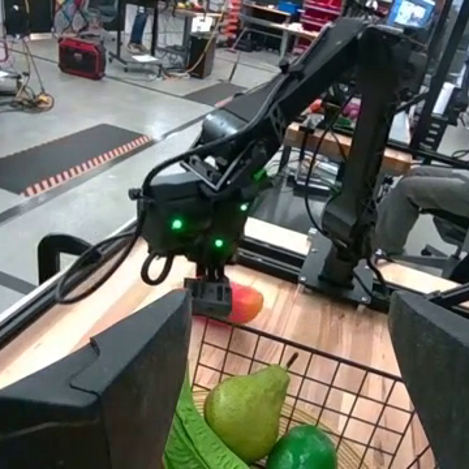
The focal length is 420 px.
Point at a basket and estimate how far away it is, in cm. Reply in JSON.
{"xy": [357, 416], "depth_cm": 51.6}
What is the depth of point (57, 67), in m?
4.829
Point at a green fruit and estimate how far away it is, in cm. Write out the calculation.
Position in the image: (312, 442)
Endpoints: (275, 446), (334, 446)
Size in the image = 334 - 275 = 59 px
Actual size: about 5.7 cm
Depth = focal length * actual size / size in the image = 420 * 5.7 / 59 = 40.6 cm
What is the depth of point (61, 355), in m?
0.513
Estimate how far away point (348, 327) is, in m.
0.663
